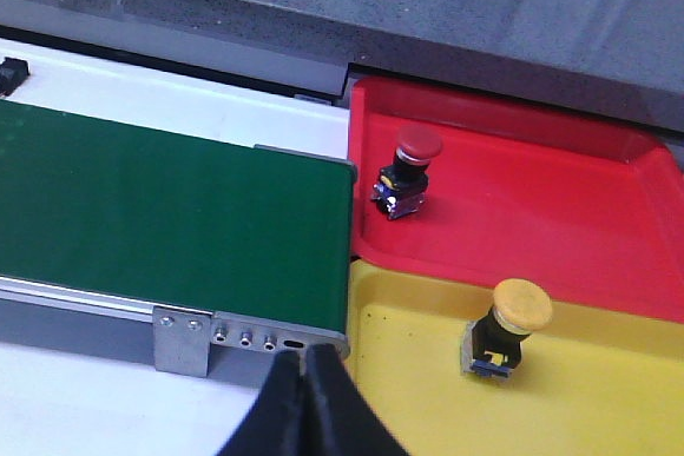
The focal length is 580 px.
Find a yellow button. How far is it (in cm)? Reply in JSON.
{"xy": [523, 303], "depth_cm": 36.0}
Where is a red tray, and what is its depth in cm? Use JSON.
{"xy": [564, 202], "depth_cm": 55.3}
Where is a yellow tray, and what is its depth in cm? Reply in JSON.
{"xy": [564, 447], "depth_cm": 38.2}
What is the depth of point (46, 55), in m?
0.580
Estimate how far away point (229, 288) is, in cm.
34.2
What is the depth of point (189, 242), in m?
0.360
